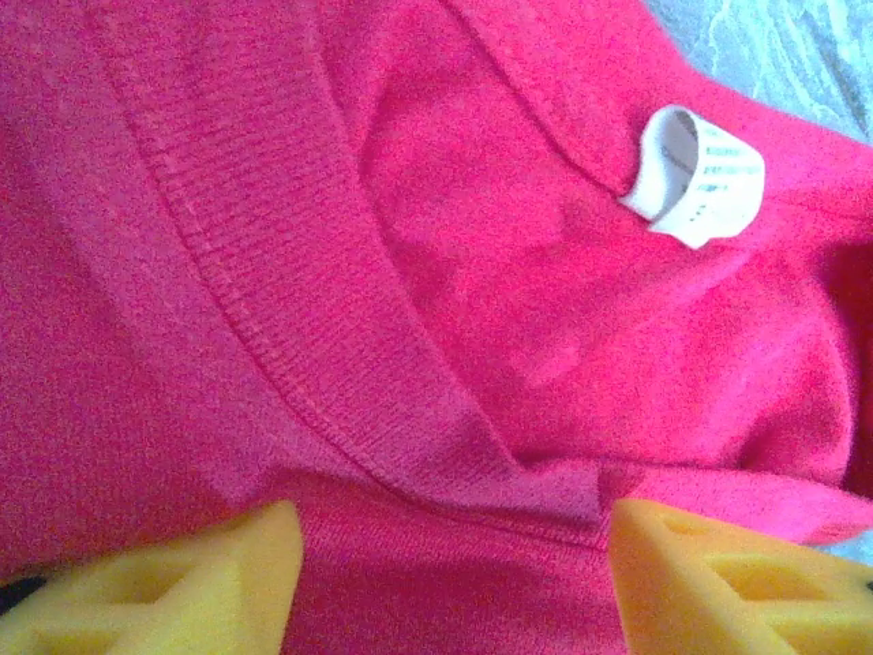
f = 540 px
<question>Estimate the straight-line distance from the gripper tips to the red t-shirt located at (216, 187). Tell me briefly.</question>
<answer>0.068 meters away.</answer>
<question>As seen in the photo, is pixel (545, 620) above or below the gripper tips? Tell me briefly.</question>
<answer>Pixel (545, 620) appears below the gripper tips in the photo.</answer>
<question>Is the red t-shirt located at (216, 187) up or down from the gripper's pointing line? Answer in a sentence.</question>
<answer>It's up.</answer>
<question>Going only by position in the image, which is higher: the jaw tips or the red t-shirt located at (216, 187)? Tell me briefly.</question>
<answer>The red t-shirt located at (216, 187) is higher in the image.</answer>
